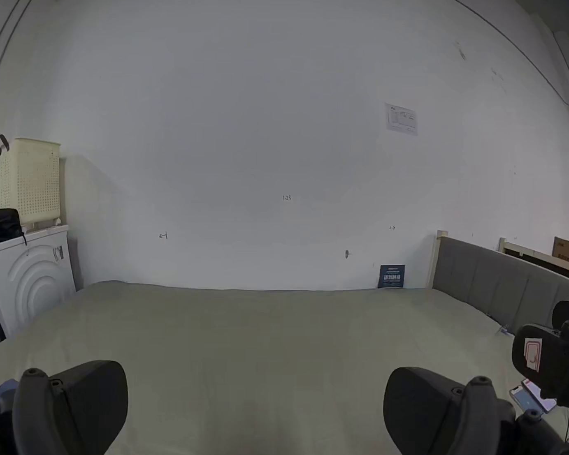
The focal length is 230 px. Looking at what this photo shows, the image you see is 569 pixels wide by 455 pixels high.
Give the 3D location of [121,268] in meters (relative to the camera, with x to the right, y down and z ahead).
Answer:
(-0.917, 0.209, 1.089)

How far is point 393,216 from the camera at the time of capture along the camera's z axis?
1.238m

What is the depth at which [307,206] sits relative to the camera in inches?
46.34

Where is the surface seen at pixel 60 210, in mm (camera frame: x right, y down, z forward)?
(-1365, -162, 987)

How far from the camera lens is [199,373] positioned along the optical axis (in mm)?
488

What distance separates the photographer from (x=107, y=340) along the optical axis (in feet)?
1.760

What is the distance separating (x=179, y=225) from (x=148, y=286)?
1.204ft

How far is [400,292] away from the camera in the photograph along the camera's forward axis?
3.747ft

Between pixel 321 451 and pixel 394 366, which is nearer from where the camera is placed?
pixel 321 451

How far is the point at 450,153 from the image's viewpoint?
124.1 cm

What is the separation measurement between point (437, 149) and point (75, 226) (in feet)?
7.408

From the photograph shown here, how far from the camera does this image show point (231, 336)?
68.4 centimetres

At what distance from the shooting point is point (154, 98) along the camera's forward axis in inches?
39.78

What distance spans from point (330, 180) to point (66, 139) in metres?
1.604

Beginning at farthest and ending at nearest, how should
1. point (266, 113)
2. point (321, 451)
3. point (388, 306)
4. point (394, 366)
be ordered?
point (266, 113), point (388, 306), point (394, 366), point (321, 451)

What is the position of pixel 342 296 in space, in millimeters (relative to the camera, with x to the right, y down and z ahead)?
(283, 326, 1073)

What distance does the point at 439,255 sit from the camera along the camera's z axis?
1.197 metres

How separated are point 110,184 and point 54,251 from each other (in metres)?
0.487

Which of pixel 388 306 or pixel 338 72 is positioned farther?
pixel 338 72

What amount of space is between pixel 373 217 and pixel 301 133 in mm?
577

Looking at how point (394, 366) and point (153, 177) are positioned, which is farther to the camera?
point (153, 177)

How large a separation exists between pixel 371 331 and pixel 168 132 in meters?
1.289

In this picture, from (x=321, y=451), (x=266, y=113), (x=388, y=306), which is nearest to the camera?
(x=321, y=451)
